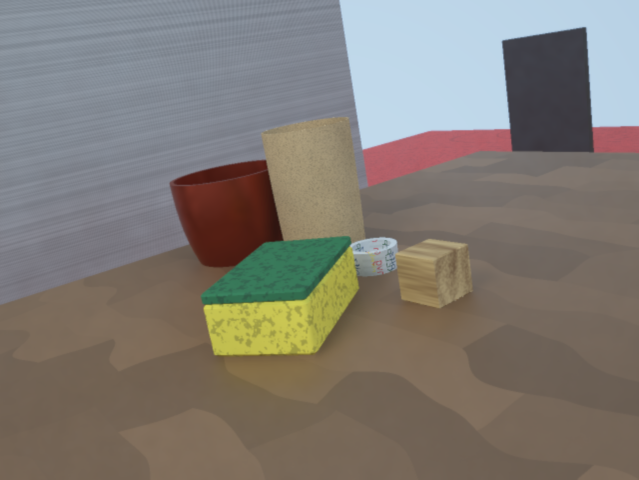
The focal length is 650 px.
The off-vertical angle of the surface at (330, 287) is 0°.
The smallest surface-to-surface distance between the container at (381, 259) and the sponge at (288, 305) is 2.5 centimetres.
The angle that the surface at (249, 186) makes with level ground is 89°.
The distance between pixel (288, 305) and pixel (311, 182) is 15.5 centimetres.
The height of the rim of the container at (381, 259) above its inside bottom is 1.4 centimetres.
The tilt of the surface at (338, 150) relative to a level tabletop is 90°.
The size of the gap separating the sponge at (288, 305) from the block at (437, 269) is 3.1 centimetres.
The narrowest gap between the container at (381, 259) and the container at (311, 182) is 1.6 centimetres.
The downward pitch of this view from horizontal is 15°.
